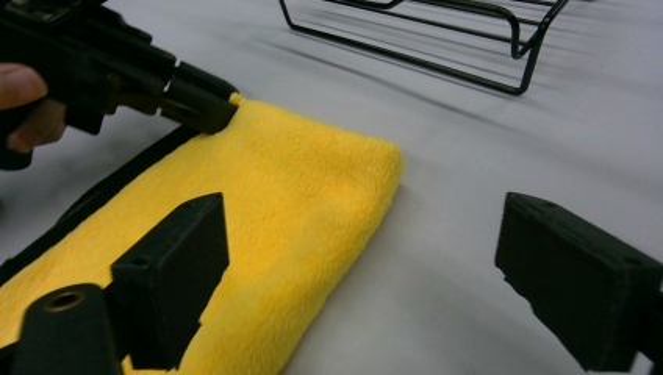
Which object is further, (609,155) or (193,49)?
(193,49)

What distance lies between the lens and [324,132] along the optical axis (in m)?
0.163

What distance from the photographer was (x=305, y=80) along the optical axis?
0.809 ft

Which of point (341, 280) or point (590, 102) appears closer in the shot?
point (341, 280)

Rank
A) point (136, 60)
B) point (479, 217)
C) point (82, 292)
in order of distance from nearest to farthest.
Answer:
point (82, 292) → point (479, 217) → point (136, 60)

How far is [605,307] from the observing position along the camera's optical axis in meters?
0.063

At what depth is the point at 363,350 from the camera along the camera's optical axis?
13.3 cm

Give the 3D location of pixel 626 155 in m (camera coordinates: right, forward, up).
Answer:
(0.137, 0.156, 0.015)

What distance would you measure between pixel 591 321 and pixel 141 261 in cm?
8.9

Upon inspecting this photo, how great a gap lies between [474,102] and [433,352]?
13.9cm

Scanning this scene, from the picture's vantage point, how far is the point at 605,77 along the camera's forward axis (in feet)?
0.611

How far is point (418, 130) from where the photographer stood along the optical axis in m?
0.194

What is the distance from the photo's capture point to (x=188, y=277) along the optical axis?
0.074 meters

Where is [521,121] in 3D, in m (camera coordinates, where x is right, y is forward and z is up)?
(0.102, 0.181, 0.035)

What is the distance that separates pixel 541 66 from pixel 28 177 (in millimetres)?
365

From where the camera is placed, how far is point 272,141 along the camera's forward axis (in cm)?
17.5

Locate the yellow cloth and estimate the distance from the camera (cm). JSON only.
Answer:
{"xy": [297, 203], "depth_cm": 15.8}

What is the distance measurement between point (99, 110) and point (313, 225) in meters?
0.122
